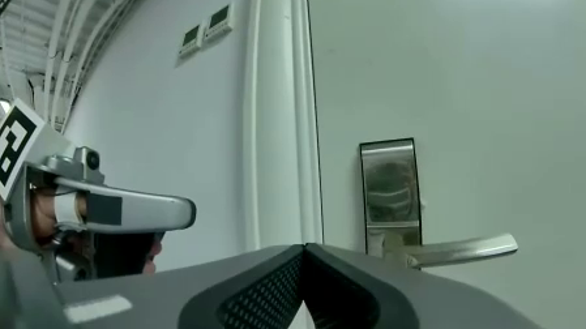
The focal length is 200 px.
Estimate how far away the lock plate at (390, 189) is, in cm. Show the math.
Physical size ≈ 6.7 cm
Edges: (363, 199), (418, 195)
Apparent size = √((418 - 363)² + (199 - 195)²) = 55 px
Depth = focal length × physical size / apparent size = 200 × 6.7 / 55 = 24.4 cm
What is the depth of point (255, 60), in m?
0.316
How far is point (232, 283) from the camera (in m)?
0.062
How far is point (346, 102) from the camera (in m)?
0.273
